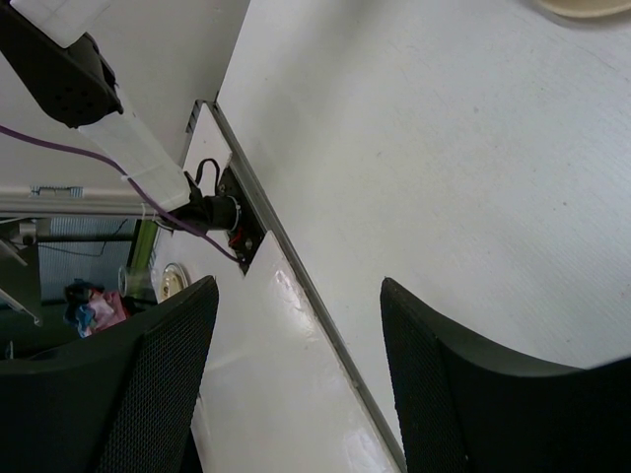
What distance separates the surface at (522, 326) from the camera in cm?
32.2 centimetres

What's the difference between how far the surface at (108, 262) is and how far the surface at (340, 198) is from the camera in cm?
229.6 centimetres

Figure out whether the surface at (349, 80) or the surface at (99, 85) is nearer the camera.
the surface at (99, 85)

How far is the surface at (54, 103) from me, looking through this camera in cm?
37.7 centimetres

